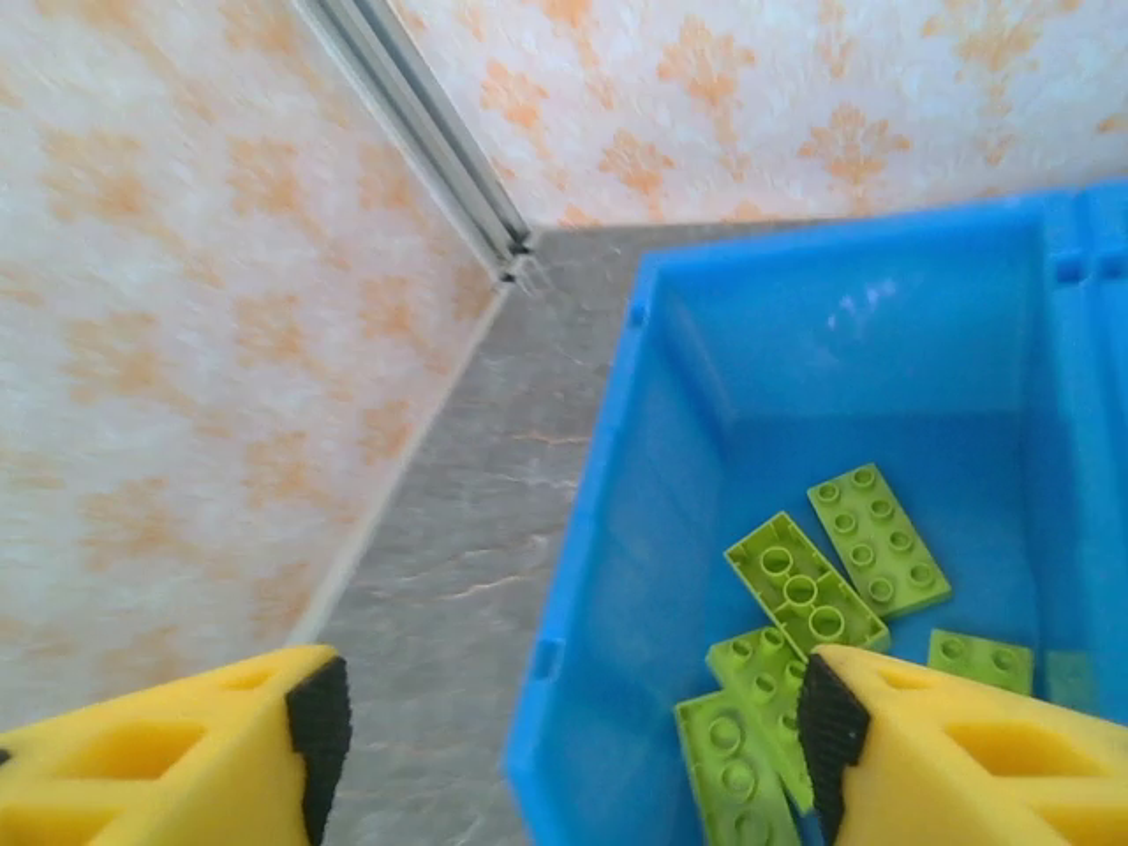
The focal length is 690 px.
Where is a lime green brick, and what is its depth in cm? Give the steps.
Pixel: (742, 802)
Edge pixels: (691, 785), (769, 765)
Size in the image = √((769 − 691)² + (785 − 765)²) = 81 px
Actual size ≈ 3.0 cm
Distance = focal length × actual size ÷ size in the image = 690 × 3.0 ÷ 81 = 25.6 cm
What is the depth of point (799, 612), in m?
0.271
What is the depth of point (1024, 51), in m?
0.311
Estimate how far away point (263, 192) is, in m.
0.430
